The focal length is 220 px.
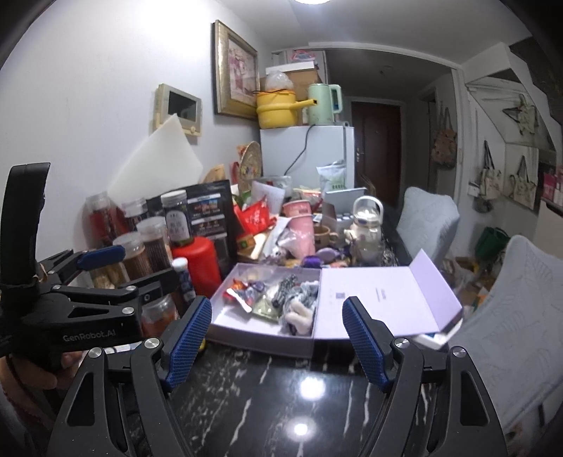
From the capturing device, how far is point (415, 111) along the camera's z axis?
2.46 metres

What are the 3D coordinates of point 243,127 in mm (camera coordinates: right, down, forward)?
(-182, -614, 1064)

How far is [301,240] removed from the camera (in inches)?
22.58

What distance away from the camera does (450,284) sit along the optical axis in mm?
1278

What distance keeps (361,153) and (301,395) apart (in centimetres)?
396.6

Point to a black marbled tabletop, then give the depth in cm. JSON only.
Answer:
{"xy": [281, 404], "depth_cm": 26.6}

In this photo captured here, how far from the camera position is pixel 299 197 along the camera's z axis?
0.86 metres

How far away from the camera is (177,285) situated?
0.506ft

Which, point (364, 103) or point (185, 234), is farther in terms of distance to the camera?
point (364, 103)

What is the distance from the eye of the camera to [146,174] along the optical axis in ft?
1.61

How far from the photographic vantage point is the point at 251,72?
3.134 ft

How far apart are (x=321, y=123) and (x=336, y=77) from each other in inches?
78.36

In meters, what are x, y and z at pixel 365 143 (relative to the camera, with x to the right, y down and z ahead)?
(1.584, -1.715, 3.381)

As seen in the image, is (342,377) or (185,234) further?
(185,234)

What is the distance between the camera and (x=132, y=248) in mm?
311

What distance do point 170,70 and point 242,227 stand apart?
60.1cm

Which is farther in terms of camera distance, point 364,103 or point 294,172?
point 364,103

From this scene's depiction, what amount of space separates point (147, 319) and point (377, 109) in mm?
4162
